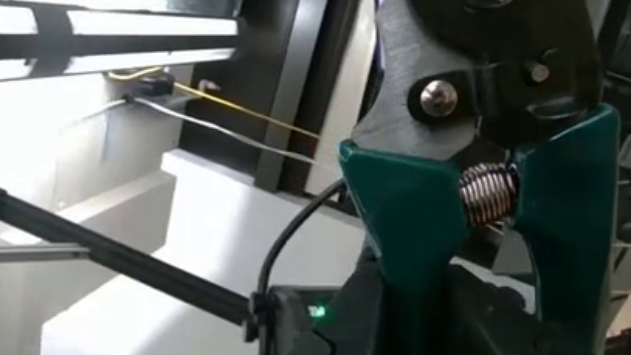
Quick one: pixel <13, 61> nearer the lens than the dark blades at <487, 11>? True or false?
false
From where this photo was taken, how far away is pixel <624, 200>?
Pixel <624, 200> sits about 52.1 cm away.
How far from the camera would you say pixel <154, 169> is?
357.6 cm from the camera.
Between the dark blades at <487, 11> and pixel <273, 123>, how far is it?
~348.7 cm
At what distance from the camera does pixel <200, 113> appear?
I'd say 368.1 cm.
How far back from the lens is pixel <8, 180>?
About 244.0 cm from the camera.
